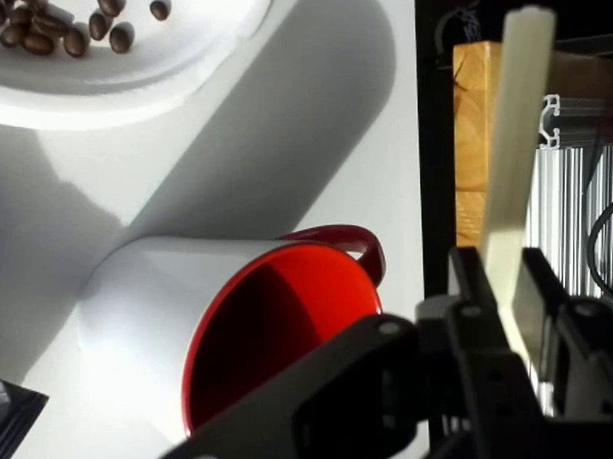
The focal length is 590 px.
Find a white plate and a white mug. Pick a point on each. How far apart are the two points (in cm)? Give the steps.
White plate: at (62, 105), depth ≈ 22.3 cm
White mug: at (165, 296), depth ≈ 20.8 cm
Gap across the image ≈ 8.4 cm
Depth gap = 22.3 − 20.8 = 1.5 cm
Distance = √(gap across the image² + depth gap²) = √(8.4² + 1.5²) = 8.5 cm
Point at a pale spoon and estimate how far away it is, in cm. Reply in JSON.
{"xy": [521, 101], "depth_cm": 14.4}
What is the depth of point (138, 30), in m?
0.26
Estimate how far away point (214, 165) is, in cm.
29.7
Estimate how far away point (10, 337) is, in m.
0.23
